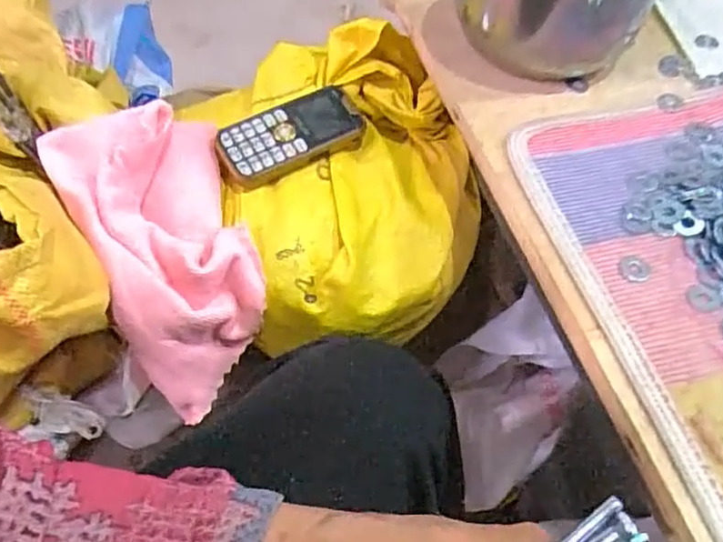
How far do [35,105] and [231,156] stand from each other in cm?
16.1

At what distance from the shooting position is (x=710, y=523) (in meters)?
0.307

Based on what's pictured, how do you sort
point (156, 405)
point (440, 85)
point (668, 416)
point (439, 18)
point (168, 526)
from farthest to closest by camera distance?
point (156, 405), point (439, 18), point (440, 85), point (668, 416), point (168, 526)

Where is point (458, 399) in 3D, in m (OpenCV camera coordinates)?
(0.099, 0.131, 0.632)

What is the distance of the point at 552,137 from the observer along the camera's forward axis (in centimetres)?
47.2

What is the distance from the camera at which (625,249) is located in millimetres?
405

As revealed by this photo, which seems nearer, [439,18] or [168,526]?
[168,526]

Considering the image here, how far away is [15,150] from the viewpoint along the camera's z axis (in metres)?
0.491

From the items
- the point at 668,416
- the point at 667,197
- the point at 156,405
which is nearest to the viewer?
the point at 668,416

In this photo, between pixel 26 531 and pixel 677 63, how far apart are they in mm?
591

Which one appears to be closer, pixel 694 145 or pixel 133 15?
pixel 694 145

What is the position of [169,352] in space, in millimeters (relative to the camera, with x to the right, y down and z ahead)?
(-152, 64, 487)

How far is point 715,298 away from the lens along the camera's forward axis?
0.385 m

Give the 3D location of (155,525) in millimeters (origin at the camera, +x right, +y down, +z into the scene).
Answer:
(-103, 127, 307)

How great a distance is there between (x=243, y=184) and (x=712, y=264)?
1.152 ft

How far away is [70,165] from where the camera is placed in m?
0.477

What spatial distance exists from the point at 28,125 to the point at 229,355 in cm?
24.7

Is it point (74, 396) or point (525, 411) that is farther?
point (525, 411)

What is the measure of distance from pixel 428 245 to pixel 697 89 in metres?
0.256

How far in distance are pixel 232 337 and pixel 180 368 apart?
0.158 ft

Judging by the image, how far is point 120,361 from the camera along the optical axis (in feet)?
1.880

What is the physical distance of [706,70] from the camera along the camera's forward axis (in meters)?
0.543

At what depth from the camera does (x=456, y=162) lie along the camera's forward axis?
57.1 centimetres
